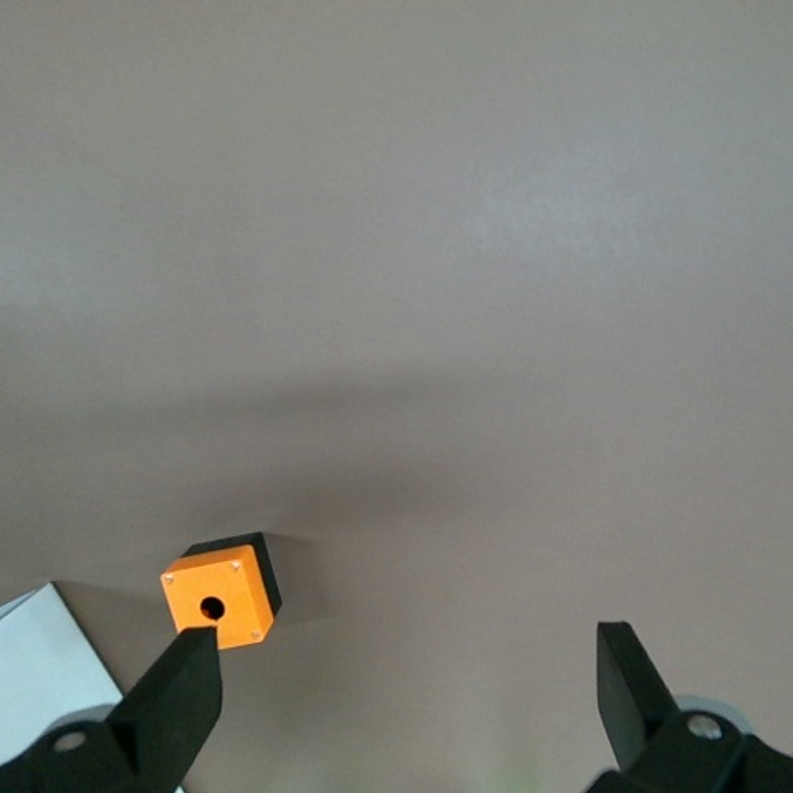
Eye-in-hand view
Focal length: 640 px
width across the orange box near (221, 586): 9 centimeters
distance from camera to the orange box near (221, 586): 54 centimeters
